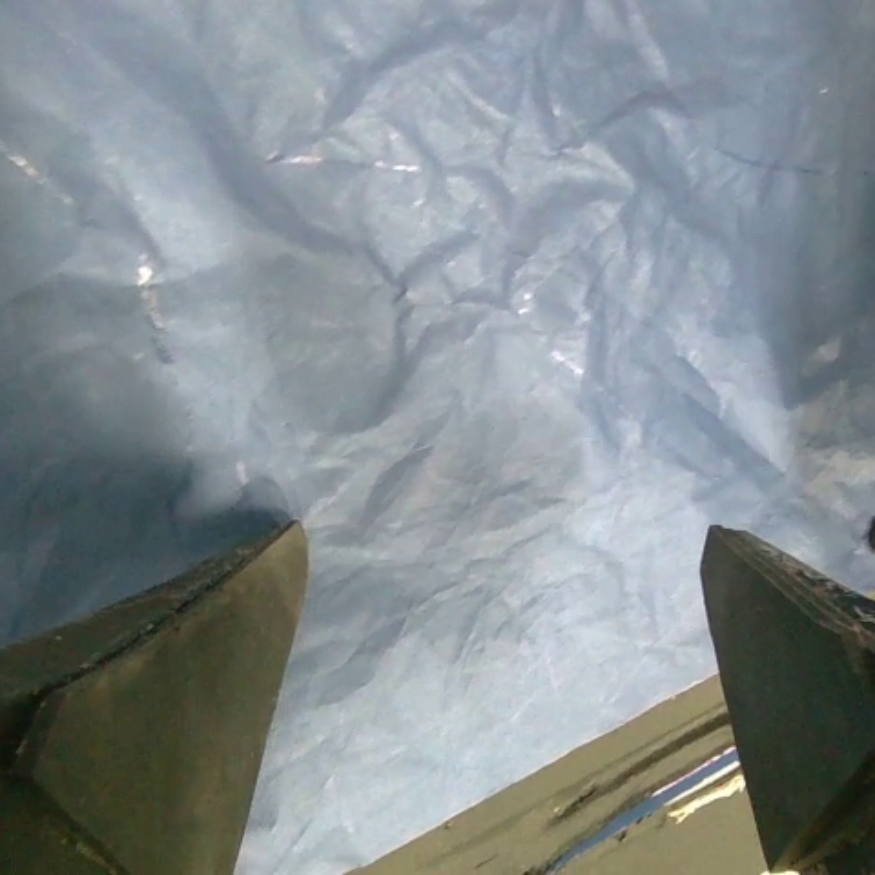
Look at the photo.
Input: tool tip to the crinkled blue paper near column 500, row 365, distance please
Output: Around 3.6 cm to the crinkled blue paper near column 500, row 365.
